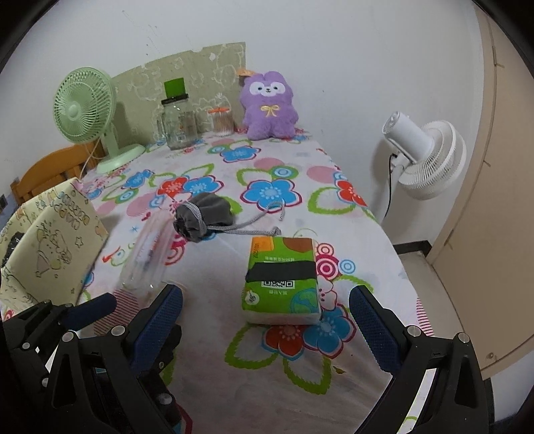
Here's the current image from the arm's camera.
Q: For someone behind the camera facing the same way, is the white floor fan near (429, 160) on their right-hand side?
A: Yes.
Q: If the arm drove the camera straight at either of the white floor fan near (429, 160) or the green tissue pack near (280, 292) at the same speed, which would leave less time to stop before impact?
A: The green tissue pack.
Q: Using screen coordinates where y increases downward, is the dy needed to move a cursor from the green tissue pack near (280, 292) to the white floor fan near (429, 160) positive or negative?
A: Negative.
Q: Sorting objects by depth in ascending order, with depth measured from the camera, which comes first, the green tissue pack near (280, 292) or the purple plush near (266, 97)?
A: The green tissue pack.
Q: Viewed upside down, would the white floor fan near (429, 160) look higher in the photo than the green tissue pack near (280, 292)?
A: No.
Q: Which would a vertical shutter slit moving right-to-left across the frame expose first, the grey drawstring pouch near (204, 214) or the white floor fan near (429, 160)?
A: The white floor fan.
